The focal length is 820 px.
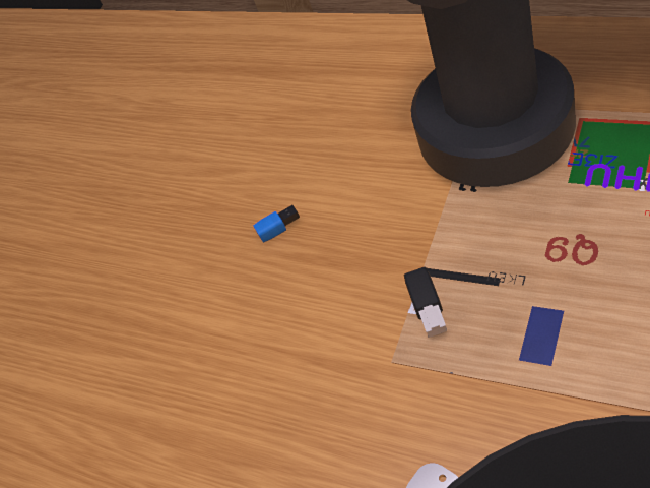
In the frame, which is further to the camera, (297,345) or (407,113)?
(407,113)

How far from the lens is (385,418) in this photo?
451 mm

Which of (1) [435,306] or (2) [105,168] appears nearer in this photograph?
(1) [435,306]

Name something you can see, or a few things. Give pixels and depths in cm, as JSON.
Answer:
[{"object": "plug", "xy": [426, 301], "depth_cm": 47.3}]

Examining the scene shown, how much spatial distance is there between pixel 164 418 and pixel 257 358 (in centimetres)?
6.6

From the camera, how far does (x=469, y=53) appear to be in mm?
466

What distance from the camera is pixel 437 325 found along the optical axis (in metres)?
0.462

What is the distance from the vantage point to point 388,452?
1.438ft

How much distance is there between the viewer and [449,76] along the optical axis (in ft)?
1.604

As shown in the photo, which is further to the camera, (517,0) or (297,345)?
(297,345)

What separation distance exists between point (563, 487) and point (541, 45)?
335mm

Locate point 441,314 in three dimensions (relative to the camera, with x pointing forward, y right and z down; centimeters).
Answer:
(46.8, 6.6, 4.0)

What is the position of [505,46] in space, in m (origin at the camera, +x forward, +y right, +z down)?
(0.464, 0.102, -0.111)

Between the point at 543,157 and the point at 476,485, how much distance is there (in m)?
0.222

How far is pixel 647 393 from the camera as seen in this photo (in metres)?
0.418

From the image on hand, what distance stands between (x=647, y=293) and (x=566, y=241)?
0.186ft

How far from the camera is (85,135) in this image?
0.679 meters

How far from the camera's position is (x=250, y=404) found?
48.0 centimetres
